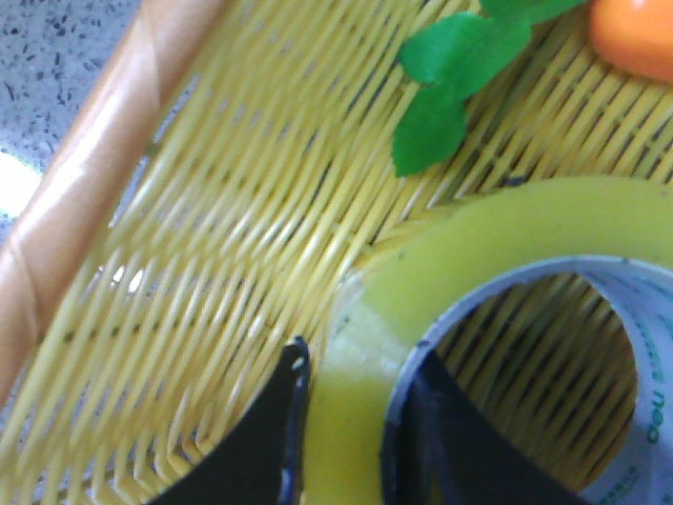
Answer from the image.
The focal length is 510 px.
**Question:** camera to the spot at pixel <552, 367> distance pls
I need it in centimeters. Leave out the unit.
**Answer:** 15.6

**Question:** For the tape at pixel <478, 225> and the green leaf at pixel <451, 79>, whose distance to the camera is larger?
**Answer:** green leaf

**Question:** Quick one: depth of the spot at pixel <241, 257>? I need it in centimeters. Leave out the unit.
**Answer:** 12.9

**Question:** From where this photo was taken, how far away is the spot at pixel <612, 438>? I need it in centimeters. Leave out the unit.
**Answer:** 15.8

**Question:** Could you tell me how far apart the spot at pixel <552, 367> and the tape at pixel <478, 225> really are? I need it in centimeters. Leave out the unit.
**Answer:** 9.2

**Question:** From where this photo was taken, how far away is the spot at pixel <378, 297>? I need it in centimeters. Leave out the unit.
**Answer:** 8.5

